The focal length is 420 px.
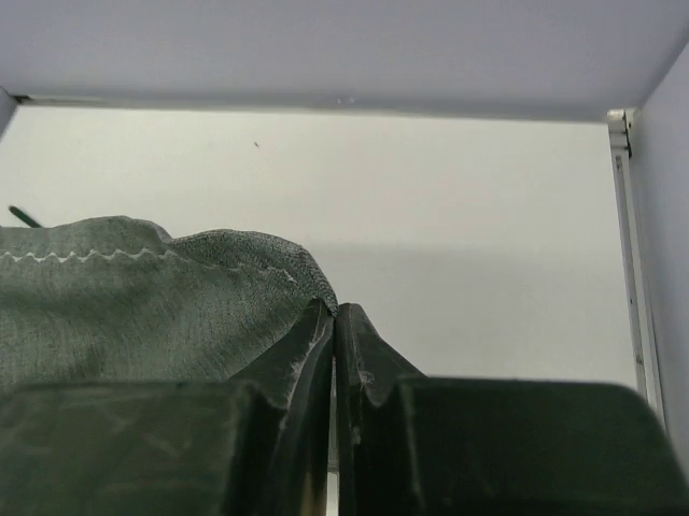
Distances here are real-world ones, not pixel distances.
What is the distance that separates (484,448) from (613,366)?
61.5 centimetres

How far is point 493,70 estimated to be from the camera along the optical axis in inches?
25.29

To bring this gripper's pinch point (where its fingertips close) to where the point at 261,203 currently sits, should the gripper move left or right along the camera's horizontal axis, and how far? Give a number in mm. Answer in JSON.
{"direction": "left", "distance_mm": 128}

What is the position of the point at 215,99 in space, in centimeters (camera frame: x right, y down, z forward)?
(-23.4, -28.9, 78.2)

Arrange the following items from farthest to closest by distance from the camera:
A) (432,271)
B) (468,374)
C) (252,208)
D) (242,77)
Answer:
(242,77) → (252,208) → (432,271) → (468,374)

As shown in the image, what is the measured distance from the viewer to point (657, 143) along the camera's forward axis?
1.994ft

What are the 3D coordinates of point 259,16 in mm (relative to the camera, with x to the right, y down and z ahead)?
(-120, -348, 612)

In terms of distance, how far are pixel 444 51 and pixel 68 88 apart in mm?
719

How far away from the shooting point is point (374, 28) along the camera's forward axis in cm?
60.5

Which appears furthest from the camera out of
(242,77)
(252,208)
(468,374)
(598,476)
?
(242,77)

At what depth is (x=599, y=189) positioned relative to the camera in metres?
0.624

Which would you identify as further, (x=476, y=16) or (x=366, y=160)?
(x=366, y=160)

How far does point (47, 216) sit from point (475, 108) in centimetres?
76.2

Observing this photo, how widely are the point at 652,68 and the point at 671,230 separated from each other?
242 millimetres

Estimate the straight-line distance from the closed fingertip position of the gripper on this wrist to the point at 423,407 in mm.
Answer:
118

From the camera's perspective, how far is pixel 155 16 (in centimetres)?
63.9

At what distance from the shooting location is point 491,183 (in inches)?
25.53

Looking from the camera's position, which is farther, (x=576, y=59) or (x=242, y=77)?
(x=242, y=77)

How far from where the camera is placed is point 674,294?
0.535 meters

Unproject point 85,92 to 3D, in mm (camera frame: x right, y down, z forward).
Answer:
(-508, -321, 828)

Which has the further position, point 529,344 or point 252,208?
point 252,208

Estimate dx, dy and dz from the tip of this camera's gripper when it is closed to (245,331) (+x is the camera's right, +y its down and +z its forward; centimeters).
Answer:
(-4.0, 1.6, 4.0)

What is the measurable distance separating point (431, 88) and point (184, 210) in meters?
0.453

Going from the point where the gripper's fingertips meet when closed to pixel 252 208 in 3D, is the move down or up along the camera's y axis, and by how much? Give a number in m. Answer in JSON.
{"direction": "up", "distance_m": 0.094}

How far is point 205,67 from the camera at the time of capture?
71.8 centimetres

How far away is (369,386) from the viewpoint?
0.072 m

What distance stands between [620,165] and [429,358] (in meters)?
0.425
